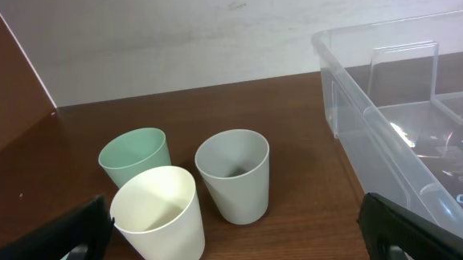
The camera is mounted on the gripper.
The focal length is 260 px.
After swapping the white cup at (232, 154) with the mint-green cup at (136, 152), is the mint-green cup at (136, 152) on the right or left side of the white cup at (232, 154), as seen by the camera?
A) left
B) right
B
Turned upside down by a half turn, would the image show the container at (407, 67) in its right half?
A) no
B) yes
A
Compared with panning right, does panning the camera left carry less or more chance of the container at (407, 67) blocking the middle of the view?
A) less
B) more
A
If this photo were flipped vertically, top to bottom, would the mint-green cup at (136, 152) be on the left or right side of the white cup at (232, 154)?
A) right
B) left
B
